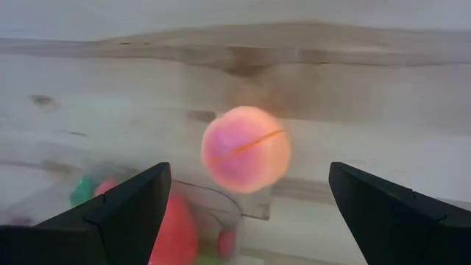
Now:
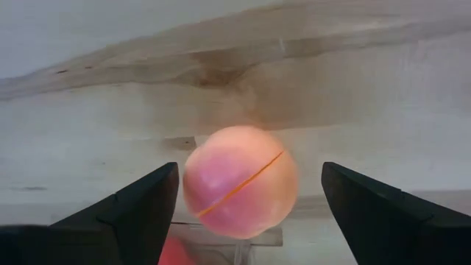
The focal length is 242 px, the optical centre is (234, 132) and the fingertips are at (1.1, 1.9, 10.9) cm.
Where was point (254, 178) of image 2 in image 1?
[255, 144]
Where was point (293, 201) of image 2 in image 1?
[283, 170]
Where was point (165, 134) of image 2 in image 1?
[193, 107]
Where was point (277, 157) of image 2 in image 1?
[276, 134]
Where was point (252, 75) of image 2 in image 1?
[271, 71]
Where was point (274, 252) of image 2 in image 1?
[260, 224]
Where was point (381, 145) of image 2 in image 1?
[364, 145]
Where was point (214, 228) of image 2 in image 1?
[220, 177]
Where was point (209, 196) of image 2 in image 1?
[222, 149]
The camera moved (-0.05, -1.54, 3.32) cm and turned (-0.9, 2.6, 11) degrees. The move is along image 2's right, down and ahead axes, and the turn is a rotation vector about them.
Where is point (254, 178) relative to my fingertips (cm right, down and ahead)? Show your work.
In image 1: (255, 144)
Lens distortion: small
With the camera's turn undone = (255, 144) rotated by (0.9, -2.6, -11) degrees = (246, 137)
Shift in y = 137 - 178 = -41 px
Pixels from centre = 137 - 132 = 5 px
Depth = (focal length * move down - pixels from centre * move ahead) / shift = (242 * (-1.54) - 5 * 3.32) / (-41) = (-372.68 - 16.6) / (-41) = -389.28 / (-41) = 9.5 cm
Right of the camera = (x - centre x) * depth / focal length = (254 - 234) * 9.5 / 242 = 0.8 cm
Down from the camera = (y - centre y) * depth / focal length = (178 - 132) * 9.5 / 242 = 1.8 cm
From the fingertips = (right, down, depth) - fingertips = (0.8, 1.8, 9.5) - (1.1, 1.9, 10.9) = (-0.3, -0.1, -1.4) cm
Would the fingertips close on that exact spot? yes
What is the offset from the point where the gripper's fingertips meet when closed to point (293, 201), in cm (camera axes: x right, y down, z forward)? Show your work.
In image 1: (283, 170)
Lens distortion: small
With the camera's turn undone = (283, 170) rotated by (0.9, -2.6, -11) degrees = (278, 157)
Shift in y = 157 - 201 = -44 px
Pixels from centre = 157 - 132 = 25 px
Depth = (focal length * move down - pixels from centre * move ahead) / shift = (242 * (-1.54) - 25 * 3.32) / (-44) = (-372.68 - 83) / (-44) = -455.68 / (-44) = 10.4 cm
Right of the camera = (x - centre x) * depth / focal length = (293 - 234) * 10.4 / 242 = 2.5 cm
Down from the camera = (y - centre y) * depth / focal length = (201 - 132) * 10.4 / 242 = 3.0 cm
From the fingertips = (right, down, depth) - fingertips = (2.5, 3.0, 10.4) - (1.1, 1.9, 10.9) = (1.4, 1.1, -0.5) cm
Would the fingertips close on that exact spot? yes
